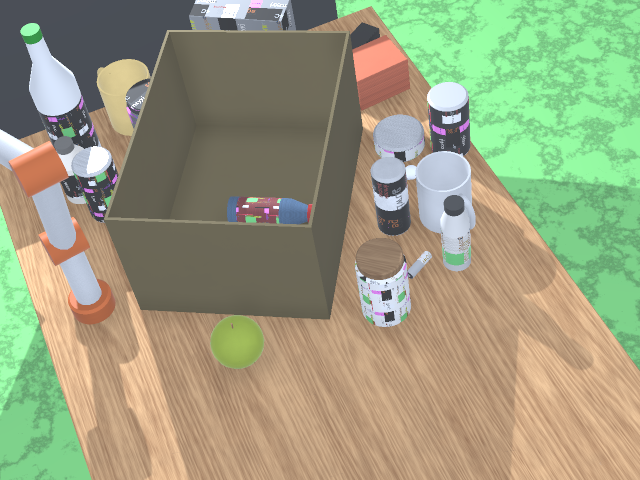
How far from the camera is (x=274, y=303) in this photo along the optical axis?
1791 mm

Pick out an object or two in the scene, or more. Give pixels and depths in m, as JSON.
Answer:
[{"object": "can", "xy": [391, 196], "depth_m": 1.811}]

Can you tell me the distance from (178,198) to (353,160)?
300 mm

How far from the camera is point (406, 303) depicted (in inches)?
69.22

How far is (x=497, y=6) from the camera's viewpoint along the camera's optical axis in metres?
3.25

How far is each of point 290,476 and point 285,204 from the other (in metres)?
0.46

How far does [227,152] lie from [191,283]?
13.48 inches

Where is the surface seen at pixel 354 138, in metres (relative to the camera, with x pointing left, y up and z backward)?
(-0.057, 0.167, -1.962)

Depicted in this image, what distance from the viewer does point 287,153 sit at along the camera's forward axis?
2.03 meters

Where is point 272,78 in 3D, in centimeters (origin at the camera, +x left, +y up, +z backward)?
(7.9, 26.8, -197.8)

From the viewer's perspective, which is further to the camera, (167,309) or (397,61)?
(397,61)

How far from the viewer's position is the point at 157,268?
5.788 ft

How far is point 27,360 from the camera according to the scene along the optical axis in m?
2.69

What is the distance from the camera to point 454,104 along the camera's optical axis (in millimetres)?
1884

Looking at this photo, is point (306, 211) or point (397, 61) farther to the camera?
point (397, 61)

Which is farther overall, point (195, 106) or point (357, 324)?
point (195, 106)

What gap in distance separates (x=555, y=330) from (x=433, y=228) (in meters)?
0.26

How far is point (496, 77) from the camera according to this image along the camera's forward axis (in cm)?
307.5
